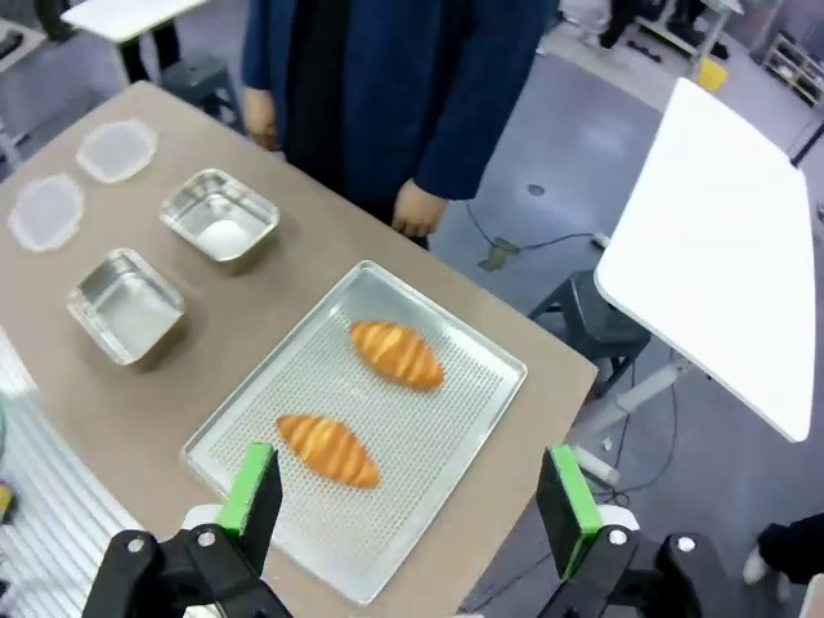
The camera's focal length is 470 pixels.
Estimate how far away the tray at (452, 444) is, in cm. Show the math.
Actual size ≈ 31.1 cm
Edges: (263, 359), (450, 492)
Size in the image = sqrt((450 - 263)^2 + (492 - 359)^2) = 229 px
Depth = focal length * actual size / size in the image = 470 * 31.1 / 229 = 63.8 cm
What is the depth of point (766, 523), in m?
1.445
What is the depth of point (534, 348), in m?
0.701
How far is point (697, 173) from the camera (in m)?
1.023
